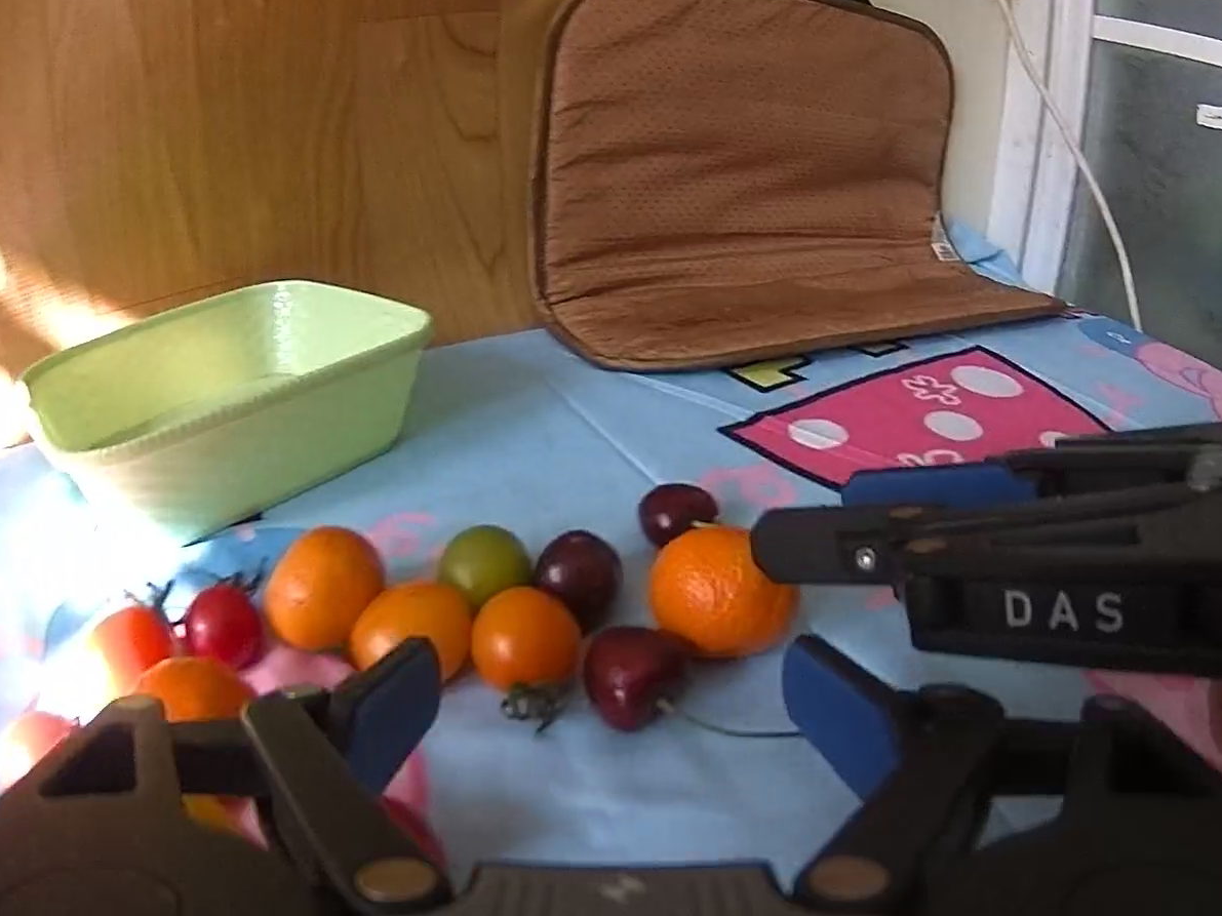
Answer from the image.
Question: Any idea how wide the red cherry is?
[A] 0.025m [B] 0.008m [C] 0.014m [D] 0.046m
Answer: A

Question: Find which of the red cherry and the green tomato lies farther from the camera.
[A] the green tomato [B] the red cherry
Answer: A

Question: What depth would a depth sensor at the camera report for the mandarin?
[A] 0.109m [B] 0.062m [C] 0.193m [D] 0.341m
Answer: C

